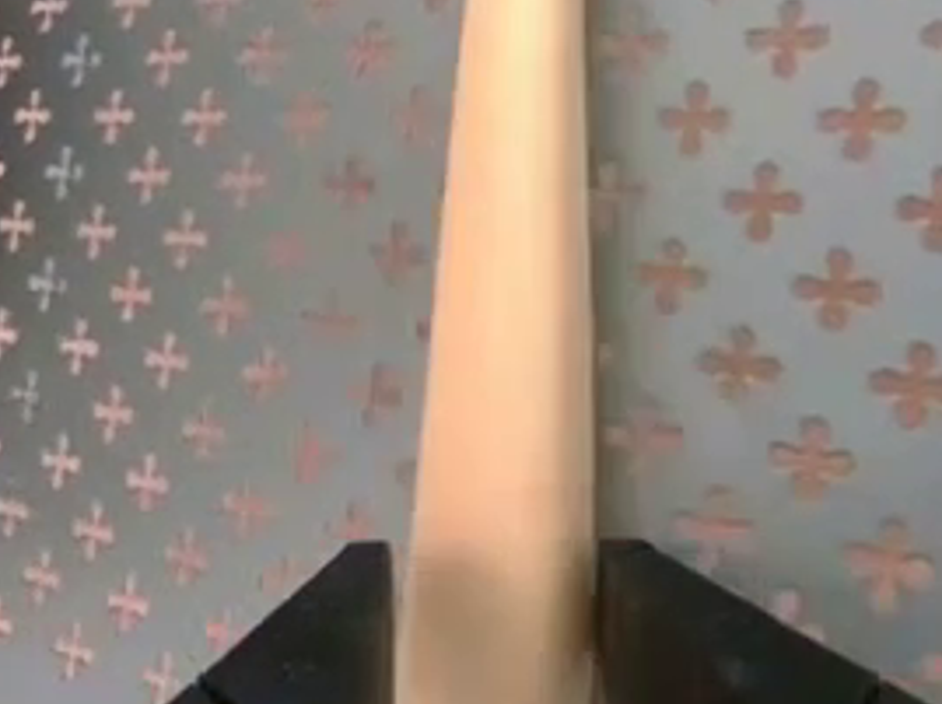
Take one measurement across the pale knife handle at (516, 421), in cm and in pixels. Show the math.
Physical size ≈ 1.6 cm
Edges: (425, 415), (592, 426)
Size in pixels = √((592 − 425)² + (426 − 415)²) = 167 px
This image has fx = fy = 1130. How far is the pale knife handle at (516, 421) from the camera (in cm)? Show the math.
Distance from the camera = focal length × physical size ÷ size in pixels = 1130 × 1.6 ÷ 167 = 10.8 cm
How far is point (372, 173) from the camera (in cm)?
13.3
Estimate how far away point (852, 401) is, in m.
0.10
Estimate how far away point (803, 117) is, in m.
0.11
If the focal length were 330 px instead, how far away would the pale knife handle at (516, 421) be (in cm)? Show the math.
Distance from the camera = focal length × physical size ÷ size in pixels = 330 × 1.6 ÷ 167 = 3.2 cm
